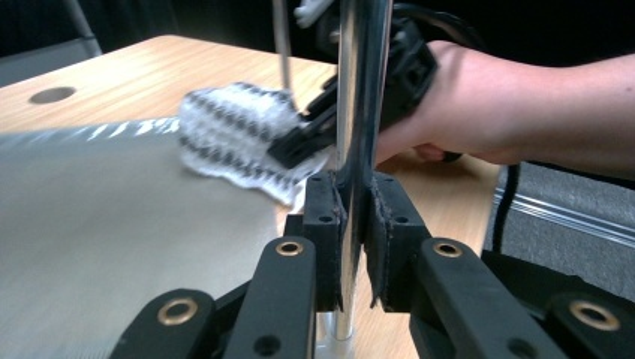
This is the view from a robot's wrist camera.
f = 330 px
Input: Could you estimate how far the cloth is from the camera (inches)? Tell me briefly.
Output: Somewhere near 10.3 inches.
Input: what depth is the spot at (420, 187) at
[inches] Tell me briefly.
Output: Close to 10.5 inches.
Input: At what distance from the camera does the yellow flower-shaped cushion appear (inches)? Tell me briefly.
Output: This photo doesn't show any yellow flower-shaped cushion.
